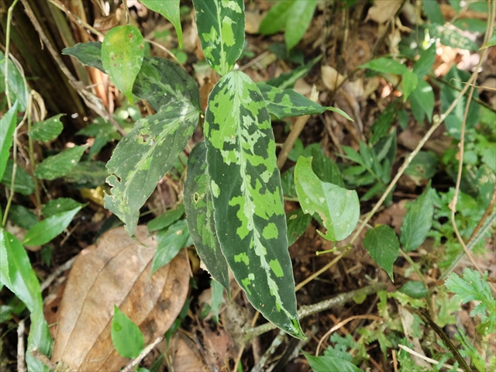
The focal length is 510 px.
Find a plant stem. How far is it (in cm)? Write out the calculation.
Location: (316, 308)
Endpoints: (243, 337), (384, 284)
Span in pixels = √((384 - 243)² + (337 - 284)²) = 151 px
True span ≈ 11.5 cm
Distance from the camera = focal length × true span / span in pixels = 510 × 11.5 / 151 = 38.8 cm
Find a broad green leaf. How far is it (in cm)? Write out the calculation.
Location: (249, 199)
Endpoints: (228, 74), (279, 327)
Span in pixels = √((279 - 228)² + (327 - 74)²) = 258 px
True span ≈ 13.9 cm
Distance from the camera = focal length × true span / span in pixels = 510 × 13.9 / 258 = 27.5 cm
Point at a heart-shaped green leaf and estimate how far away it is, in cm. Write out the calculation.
Location: (326, 201)
Endpoints: (296, 163), (352, 231)
Span in pixels = √((352 - 296)² + (231 - 163)²) = 88 px
True span ≈ 5.3 cm
Distance from the camera = focal length × true span / span in pixels = 510 × 5.3 / 88 = 30.7 cm
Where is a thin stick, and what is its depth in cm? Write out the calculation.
Location: (295, 132)
Endpoints: (277, 167), (316, 89)
Span in pixels = √((316 - 277)² + (167 - 89)²) = 87 px
True span ≈ 7.0 cm
Distance from the camera = focal length × true span / span in pixels = 510 × 7.0 / 87 = 41.0 cm
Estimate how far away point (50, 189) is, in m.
0.451
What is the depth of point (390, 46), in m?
0.515
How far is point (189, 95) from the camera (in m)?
0.333
